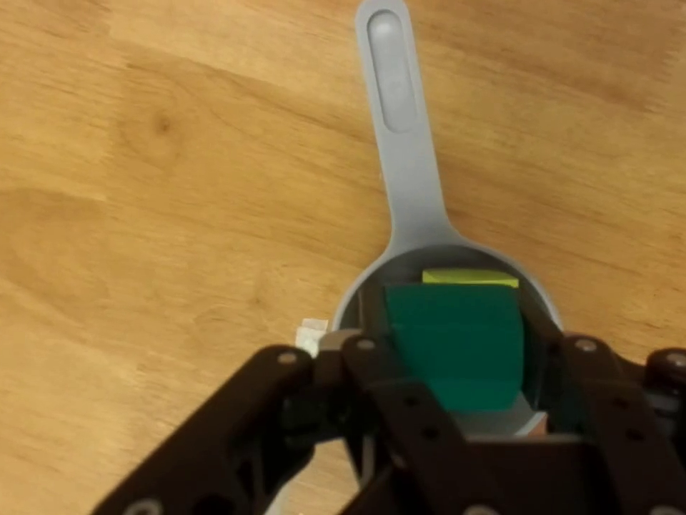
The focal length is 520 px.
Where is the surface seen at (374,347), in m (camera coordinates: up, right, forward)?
(-0.021, 0.008, 0.125)

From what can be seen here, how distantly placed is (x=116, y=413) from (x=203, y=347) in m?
0.064

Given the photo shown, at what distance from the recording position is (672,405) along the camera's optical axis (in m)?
0.114

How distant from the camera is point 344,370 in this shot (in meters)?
0.119

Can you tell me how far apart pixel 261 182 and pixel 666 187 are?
7.12 inches

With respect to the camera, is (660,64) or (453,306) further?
(660,64)

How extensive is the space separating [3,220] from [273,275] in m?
0.142

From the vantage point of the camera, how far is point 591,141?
22.8cm

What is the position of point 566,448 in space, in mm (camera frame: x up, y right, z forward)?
(-34, 40, 94)

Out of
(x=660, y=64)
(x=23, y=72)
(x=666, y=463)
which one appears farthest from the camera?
(x=23, y=72)

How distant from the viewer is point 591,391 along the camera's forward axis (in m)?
0.100

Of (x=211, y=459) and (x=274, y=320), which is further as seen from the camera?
(x=274, y=320)

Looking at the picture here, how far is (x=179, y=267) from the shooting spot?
0.262m

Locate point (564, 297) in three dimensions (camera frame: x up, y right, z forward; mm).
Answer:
(-19, 103, 241)

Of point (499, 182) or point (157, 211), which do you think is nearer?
point (499, 182)

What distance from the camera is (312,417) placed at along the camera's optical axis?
0.117 metres

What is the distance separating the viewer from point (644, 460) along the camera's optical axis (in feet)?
0.262

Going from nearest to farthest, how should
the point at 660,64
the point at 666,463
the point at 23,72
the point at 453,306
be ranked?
the point at 666,463 < the point at 453,306 < the point at 660,64 < the point at 23,72

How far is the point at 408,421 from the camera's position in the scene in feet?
0.299

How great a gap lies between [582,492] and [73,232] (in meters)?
0.257

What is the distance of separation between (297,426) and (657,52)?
213mm

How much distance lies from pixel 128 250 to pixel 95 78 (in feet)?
0.272

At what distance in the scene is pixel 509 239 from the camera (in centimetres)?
24.0
